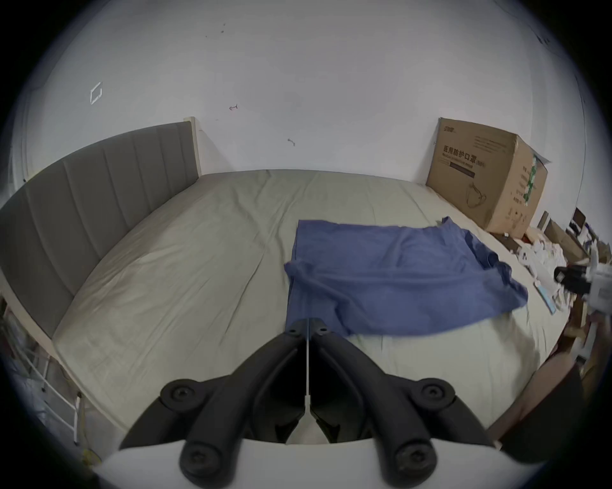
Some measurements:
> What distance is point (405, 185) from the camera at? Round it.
0.92 metres
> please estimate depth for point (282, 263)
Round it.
0.36 metres
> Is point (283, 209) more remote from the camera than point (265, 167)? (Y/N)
N
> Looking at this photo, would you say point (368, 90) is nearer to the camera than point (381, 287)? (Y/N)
N
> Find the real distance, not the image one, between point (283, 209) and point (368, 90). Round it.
0.87 metres
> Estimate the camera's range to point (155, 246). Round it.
0.39 metres
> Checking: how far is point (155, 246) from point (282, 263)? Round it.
0.37 metres
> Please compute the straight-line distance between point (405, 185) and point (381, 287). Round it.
0.85 metres
